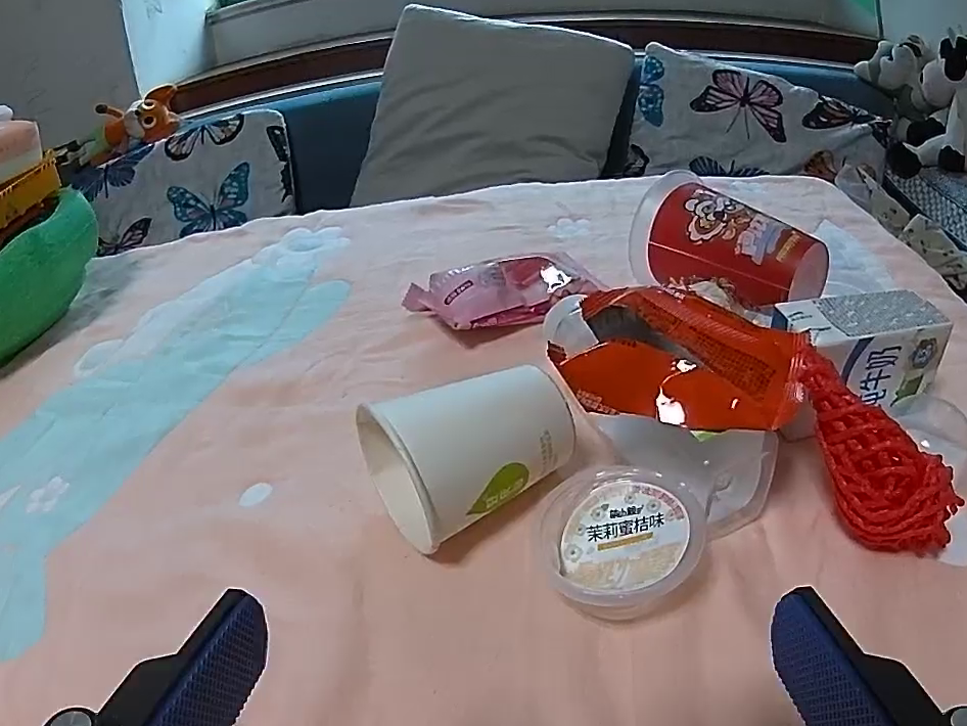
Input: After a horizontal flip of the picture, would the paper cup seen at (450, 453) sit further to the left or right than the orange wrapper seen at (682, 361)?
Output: Right.
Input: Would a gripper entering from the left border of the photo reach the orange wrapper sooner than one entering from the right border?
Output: No.
